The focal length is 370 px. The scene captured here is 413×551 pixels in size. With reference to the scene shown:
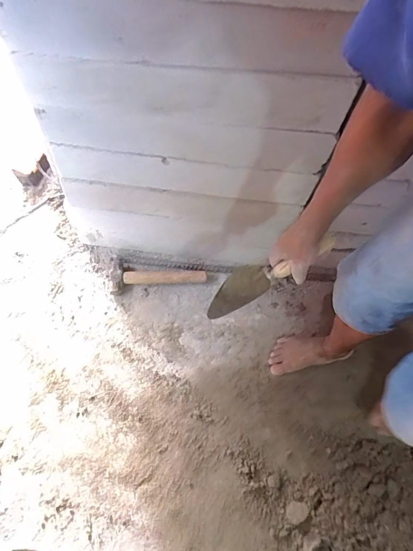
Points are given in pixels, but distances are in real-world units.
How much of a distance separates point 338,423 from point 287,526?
0.286 m

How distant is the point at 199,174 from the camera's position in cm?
83.5

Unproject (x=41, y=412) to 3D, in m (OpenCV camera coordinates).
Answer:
(-0.442, 0.365, 0.906)

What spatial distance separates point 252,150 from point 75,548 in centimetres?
97.6

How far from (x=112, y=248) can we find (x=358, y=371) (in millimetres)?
791

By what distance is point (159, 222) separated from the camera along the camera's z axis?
1020 millimetres

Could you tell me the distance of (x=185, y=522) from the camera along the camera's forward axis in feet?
2.732

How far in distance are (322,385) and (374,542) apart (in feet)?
1.179

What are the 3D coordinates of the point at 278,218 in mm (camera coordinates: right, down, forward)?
(173, -138, 947)

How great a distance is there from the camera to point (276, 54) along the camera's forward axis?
61.5cm

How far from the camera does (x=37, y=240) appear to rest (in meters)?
1.105

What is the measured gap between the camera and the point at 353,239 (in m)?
1.055

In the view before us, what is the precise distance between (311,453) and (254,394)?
0.197m

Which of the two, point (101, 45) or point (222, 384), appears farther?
point (222, 384)

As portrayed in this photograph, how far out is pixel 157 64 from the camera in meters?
0.625

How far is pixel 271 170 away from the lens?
0.812 m

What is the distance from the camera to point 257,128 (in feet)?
2.358

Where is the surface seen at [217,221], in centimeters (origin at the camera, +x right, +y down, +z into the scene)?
(2.3, -13.7, 98.2)

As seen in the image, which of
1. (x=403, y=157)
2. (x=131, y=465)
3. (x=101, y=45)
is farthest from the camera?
(x=131, y=465)

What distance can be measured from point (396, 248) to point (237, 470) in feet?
2.108

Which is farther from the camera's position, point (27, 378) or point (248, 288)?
point (27, 378)

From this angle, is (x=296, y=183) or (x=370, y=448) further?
(x=370, y=448)

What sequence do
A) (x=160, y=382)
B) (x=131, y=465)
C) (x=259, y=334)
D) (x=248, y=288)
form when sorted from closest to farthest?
(x=248, y=288) → (x=131, y=465) → (x=160, y=382) → (x=259, y=334)
